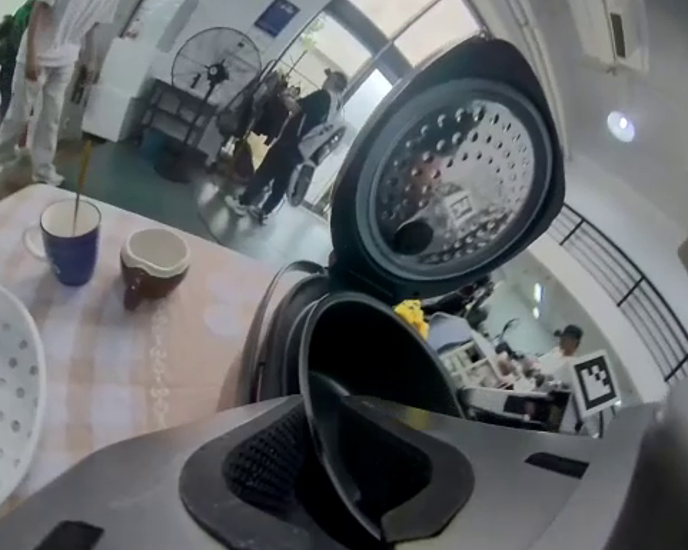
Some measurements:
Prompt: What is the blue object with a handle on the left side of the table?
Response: It is a blue mug with a thin stick standing in it.

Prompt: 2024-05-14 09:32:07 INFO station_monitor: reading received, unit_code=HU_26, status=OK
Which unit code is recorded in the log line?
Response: The unit code is HU_26.

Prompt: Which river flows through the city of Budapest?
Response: The Danube flows through Budapest.

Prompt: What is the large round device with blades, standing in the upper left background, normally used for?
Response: It is normally used to move air and cool a room.

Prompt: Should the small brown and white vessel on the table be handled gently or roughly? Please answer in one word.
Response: Gently

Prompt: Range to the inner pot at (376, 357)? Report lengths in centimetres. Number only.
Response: 18

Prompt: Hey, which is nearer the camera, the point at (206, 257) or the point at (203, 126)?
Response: point at (206, 257)

